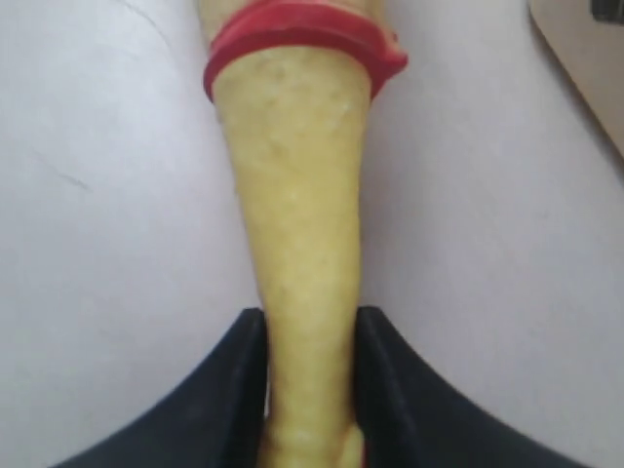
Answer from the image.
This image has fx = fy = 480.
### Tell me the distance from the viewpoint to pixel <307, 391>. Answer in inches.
3.8

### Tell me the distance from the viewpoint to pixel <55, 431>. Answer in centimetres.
14.8

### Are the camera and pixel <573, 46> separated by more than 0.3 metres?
Nope.

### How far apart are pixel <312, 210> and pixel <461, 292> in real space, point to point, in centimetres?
9.5

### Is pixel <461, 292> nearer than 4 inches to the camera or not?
Nope.

